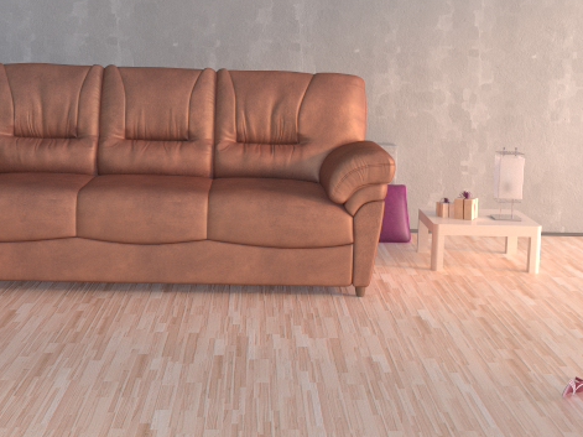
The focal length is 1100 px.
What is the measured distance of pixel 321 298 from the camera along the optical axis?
15.8 feet

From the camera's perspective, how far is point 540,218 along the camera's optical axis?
6600 millimetres

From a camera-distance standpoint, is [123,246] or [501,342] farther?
[123,246]

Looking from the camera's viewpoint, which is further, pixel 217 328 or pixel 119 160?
pixel 119 160

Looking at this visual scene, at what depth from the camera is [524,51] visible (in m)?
6.43

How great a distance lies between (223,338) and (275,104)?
1.65 m

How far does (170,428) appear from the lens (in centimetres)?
317

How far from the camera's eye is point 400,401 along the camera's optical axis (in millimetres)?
3456

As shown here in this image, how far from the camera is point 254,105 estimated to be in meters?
5.41

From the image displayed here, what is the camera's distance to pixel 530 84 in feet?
21.2

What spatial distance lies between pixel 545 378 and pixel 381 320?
2.95 feet

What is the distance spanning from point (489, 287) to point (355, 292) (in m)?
0.69

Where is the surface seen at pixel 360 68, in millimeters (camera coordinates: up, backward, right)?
(877, -6420, 407)

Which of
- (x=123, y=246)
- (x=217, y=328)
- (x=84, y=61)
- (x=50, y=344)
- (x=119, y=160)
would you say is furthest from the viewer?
(x=84, y=61)

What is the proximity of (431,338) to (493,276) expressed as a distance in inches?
49.8

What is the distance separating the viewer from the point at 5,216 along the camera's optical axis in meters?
4.71

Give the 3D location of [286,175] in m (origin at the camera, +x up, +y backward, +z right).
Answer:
(0.21, -5.34, -0.02)

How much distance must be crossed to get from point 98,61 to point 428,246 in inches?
85.6

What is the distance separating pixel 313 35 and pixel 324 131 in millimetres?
1153

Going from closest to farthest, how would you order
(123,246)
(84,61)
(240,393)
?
(240,393) → (123,246) → (84,61)

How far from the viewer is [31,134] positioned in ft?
17.8

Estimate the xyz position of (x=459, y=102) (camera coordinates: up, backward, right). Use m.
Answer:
(0.69, -6.47, 1.00)

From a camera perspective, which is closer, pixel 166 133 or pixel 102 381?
pixel 102 381
